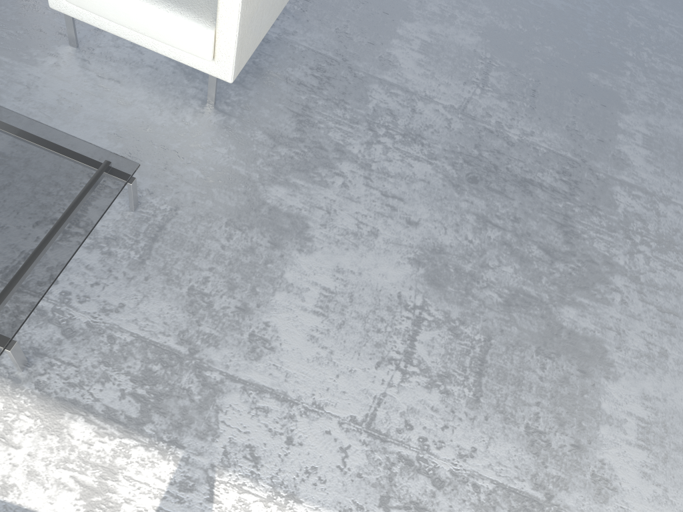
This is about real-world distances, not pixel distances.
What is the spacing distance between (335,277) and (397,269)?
0.24 m

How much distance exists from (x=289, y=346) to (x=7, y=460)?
83 cm

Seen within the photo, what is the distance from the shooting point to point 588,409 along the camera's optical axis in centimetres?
205

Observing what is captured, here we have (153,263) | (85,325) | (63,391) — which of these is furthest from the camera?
(153,263)

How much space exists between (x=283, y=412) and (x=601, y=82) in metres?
2.46

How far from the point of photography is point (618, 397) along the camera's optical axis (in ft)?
6.91

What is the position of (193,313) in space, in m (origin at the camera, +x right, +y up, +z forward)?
(-0.47, -0.18, 1.89)

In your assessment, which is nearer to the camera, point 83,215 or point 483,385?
point 83,215

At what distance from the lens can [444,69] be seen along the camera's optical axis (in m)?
2.86

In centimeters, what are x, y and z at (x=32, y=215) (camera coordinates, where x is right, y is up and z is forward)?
(-91, 12, 173)

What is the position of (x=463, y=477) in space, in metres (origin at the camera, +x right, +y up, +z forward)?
(0.37, -0.68, 1.82)

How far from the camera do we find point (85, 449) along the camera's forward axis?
1.61 m

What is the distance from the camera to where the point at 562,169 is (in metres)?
2.68

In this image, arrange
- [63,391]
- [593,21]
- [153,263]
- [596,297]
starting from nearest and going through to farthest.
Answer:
[63,391] < [153,263] < [596,297] < [593,21]

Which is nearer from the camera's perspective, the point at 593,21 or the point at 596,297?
the point at 596,297

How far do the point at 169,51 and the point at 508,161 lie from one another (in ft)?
4.87

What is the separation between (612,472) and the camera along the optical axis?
6.40 feet

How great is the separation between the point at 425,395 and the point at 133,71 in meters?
1.69

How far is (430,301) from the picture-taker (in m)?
2.13

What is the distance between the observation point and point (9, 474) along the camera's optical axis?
1.54 metres

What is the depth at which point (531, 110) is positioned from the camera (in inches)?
112

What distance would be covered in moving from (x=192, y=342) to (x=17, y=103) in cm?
114
